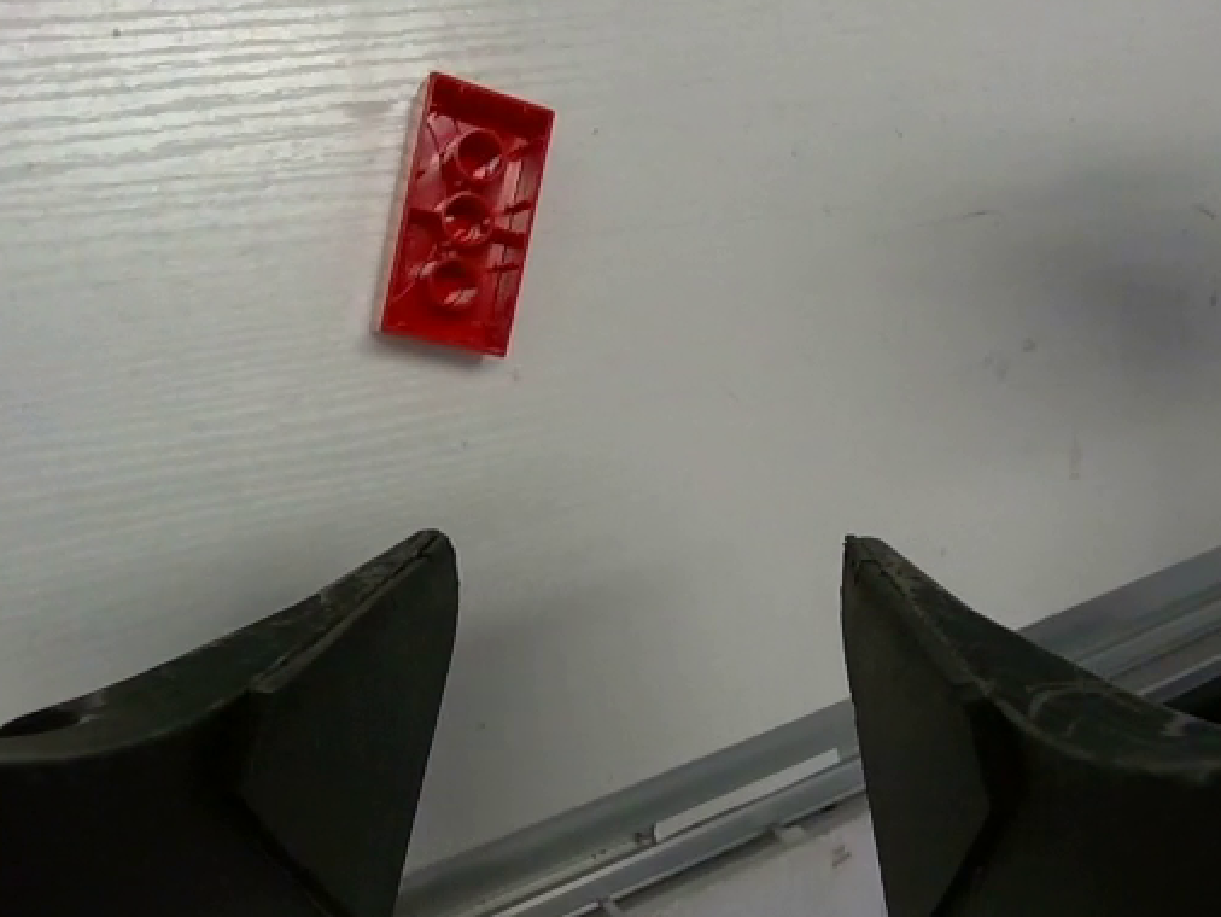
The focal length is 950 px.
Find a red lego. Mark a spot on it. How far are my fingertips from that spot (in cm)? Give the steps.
Where the fingertips would meet: pixel (645, 557), depth: about 14.9 cm
Red lego: pixel (481, 141), depth: about 23.4 cm
Forward = object depth - fingertip depth = 23.4 - 14.9 = 8.5 cm
Right of the fingertips: about -4.4 cm
Down from the fingertips: about -9.3 cm
Distance = sqrt(forward^2 + right^2 + down^2) = sqrt(8.5^2 + (-4.4)^2 + (-9.3)^2) = 13.3 cm
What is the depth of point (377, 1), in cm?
23.9
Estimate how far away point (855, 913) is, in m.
0.337
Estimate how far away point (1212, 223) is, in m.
0.377
